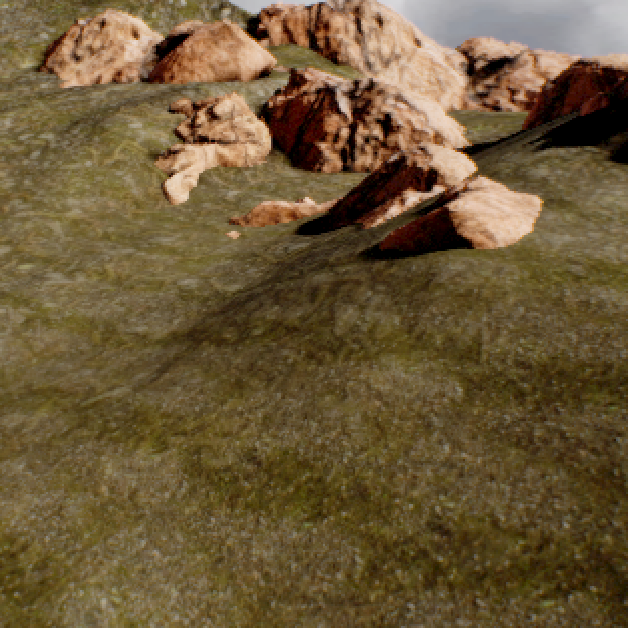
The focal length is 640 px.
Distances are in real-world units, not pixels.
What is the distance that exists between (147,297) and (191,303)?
1627mm

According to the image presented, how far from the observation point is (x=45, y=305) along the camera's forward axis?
1811cm

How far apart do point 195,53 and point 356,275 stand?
119 feet

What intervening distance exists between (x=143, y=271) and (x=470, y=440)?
45.2ft

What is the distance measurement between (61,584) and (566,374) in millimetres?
8106

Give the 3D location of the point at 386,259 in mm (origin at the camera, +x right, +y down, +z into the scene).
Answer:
(1568, -1326, 15013)

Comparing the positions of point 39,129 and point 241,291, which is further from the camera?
point 39,129

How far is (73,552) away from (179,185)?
23.6 meters

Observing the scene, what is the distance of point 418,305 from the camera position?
1308cm

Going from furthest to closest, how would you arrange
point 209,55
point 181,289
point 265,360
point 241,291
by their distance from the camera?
1. point 209,55
2. point 181,289
3. point 241,291
4. point 265,360

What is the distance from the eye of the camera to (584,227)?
15148 mm

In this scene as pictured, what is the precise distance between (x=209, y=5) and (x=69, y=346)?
221ft

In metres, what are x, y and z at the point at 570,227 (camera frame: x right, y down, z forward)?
(5.66, -2.05, 15.19)

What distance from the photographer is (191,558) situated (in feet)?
29.8

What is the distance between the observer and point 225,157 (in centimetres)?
3359

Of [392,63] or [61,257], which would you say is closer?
[61,257]

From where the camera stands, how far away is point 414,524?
918 cm

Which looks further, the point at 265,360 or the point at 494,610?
the point at 265,360

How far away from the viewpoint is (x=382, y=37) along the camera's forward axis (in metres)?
65.3

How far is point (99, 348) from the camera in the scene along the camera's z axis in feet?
50.5

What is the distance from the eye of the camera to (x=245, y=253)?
21.7 m

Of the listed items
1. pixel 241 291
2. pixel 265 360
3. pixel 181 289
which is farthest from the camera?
pixel 181 289

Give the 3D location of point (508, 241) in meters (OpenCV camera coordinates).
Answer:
(4.16, -1.68, 14.65)
